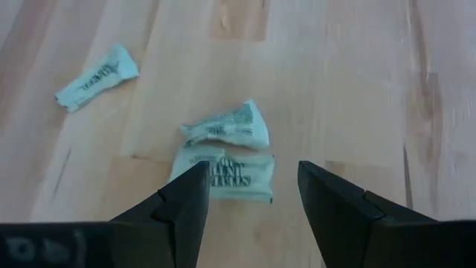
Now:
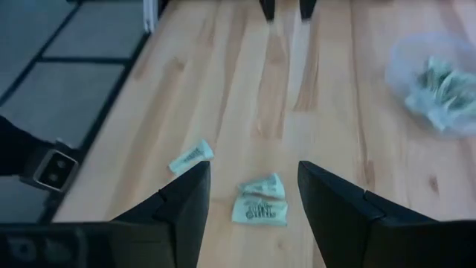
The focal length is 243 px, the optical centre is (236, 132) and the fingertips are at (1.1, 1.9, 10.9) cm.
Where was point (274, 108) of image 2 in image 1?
out of view
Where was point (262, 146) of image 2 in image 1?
[229, 53]
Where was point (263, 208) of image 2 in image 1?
[227, 168]
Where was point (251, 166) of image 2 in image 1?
[206, 91]
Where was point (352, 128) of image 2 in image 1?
[399, 8]
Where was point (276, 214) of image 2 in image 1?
[252, 179]
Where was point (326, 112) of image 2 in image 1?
out of view
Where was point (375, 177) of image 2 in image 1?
[442, 104]
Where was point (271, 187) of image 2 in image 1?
[242, 127]
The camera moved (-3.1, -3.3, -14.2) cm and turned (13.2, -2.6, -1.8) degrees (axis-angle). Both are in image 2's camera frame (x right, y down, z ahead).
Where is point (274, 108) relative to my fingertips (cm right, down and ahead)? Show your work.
In image 1: out of view, so can't triangulate
Depth by eye: about 34.9 cm
Right of the camera = (x - centre x) * depth / focal length = (274 - 236) * 34.9 / 243 = 5.5 cm
Down from the camera = (y - centre y) * depth / focal length = (108 - 132) * 34.9 / 243 = -3.4 cm
Offset = (right, down, depth) - fingertips = (5.5, -3.4, 34.9) - (1.1, 1.9, 10.9) = (4.4, -5.3, 24.0) cm
If I closed now, would that point be between the fingertips? no
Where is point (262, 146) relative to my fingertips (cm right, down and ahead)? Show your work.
In image 1: (229, 53)
Lens distortion: small
Without the rotation = (229, 53) rotated by (-13.2, 2.6, 1.8) degrees = (242, 112)
Disparity in y = 112 - 146 = -34 px
Pixels from centre = 112 - 132 = -20 px
Depth = (focal length * move down - pixels from centre * move ahead) / disparity = (243 * (-3.3) - (-20) * (-14.2)) / (-34) = (-801.9 - 284) / (-34) = -1085.9 / (-34) = 31.9 cm
Right of the camera = (x - centre x) * depth / focal length = (262 - 236) * 31.9 / 243 = 3.4 cm
Down from the camera = (y - centre y) * depth / focal length = (146 - 132) * 31.9 / 243 = 1.8 cm
Offset = (right, down, depth) - fingertips = (3.4, 1.8, 31.9) - (1.1, 1.9, 10.9) = (2.3, -0.1, 21.0) cm
If I closed now, would that point be between the fingertips? no
